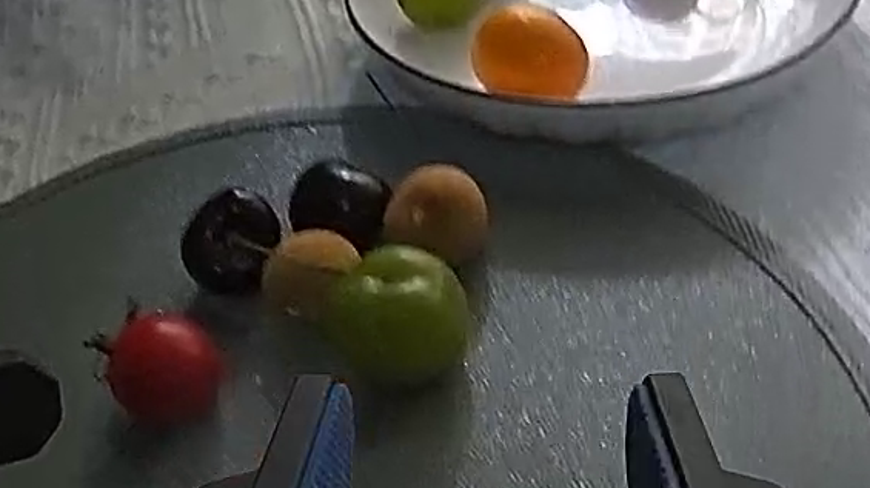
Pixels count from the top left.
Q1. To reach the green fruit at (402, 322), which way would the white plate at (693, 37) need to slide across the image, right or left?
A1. Left.

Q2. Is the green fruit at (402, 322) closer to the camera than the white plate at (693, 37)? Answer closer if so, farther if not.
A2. Closer.

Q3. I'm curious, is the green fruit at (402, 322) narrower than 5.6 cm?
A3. Yes.

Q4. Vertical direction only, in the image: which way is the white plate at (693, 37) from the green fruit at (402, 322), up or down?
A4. Up.

